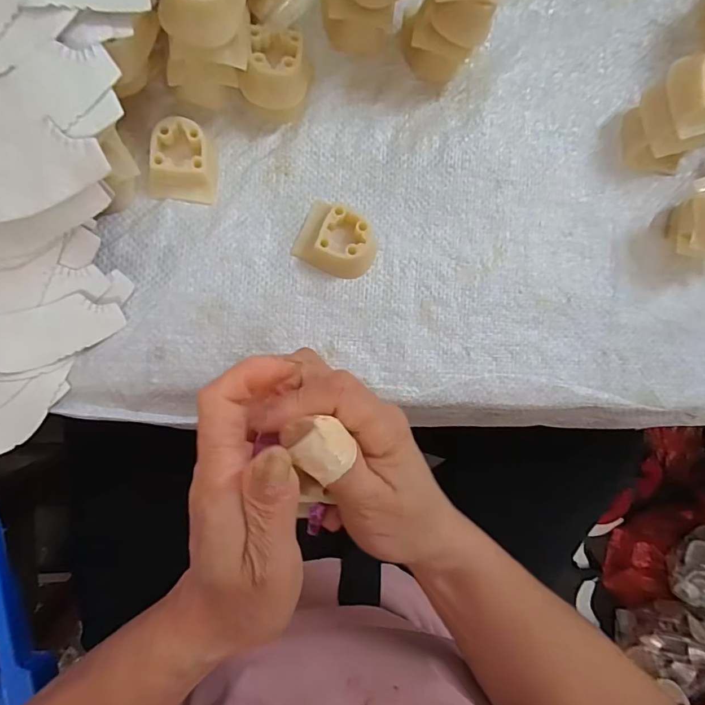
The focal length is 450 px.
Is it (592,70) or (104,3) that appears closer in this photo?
(104,3)

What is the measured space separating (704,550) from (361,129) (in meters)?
1.086

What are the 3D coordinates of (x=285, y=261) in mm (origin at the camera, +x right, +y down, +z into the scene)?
(-42, -53, 268)

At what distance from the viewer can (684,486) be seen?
3.470 ft

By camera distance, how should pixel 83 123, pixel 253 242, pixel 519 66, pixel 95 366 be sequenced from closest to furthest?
pixel 83 123
pixel 95 366
pixel 253 242
pixel 519 66

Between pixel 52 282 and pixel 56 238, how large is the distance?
25mm

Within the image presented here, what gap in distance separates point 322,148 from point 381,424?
18.3 centimetres

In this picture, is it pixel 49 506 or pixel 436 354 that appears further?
pixel 49 506

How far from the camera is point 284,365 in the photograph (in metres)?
0.180

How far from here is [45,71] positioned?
0.183 meters

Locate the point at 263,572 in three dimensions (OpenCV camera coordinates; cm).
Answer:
(-3.5, 8.4, 16.1)

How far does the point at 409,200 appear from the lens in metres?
0.289

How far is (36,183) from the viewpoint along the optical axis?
19.3 centimetres

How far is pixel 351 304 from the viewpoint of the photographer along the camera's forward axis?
274 mm

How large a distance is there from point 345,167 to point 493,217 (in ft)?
0.327

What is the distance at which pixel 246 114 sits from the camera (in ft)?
0.899

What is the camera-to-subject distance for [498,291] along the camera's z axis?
0.294 metres

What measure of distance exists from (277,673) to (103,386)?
191mm

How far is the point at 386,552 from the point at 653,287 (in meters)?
0.255

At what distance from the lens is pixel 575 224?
0.310m

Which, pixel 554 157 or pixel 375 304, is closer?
pixel 375 304

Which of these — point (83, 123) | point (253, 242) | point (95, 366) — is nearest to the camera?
point (83, 123)

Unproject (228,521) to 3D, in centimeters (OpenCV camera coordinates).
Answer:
(-4.8, 6.4, 16.1)
